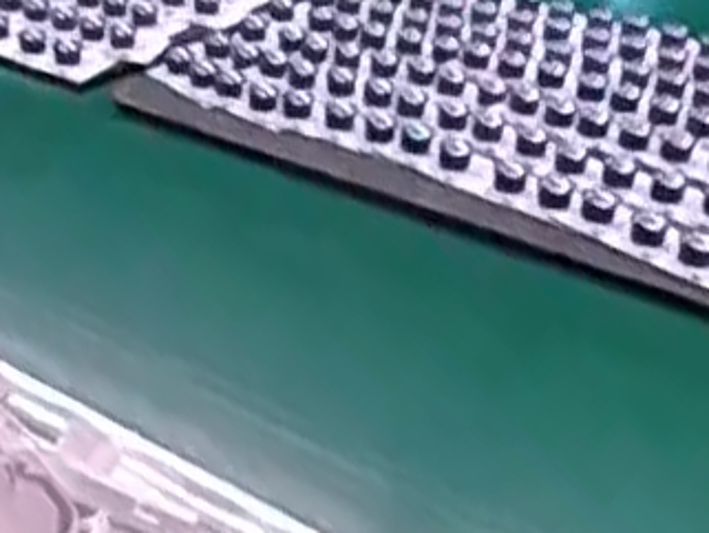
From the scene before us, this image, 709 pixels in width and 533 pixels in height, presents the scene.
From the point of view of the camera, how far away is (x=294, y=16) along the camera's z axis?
1136mm

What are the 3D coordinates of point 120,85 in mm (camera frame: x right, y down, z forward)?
(-167, -129, 1051)

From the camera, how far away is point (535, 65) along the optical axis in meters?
1.07

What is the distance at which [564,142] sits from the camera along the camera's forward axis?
0.96 m

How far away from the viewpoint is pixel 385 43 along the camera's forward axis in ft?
3.57

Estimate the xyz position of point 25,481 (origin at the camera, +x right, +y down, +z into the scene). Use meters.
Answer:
(-0.121, 0.079, 0.538)

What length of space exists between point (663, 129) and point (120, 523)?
545mm

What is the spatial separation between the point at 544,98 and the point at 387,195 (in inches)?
5.83

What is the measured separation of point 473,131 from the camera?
0.98 metres

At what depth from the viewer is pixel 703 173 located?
0.93 metres

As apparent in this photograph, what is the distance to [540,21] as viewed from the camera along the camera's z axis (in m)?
1.13

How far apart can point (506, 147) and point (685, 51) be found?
0.675 feet

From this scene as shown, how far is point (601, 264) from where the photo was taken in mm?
864

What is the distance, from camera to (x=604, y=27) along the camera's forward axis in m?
1.13

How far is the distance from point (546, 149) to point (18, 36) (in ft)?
1.35

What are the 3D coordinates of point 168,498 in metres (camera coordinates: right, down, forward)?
(-0.079, 0.099, 0.624)
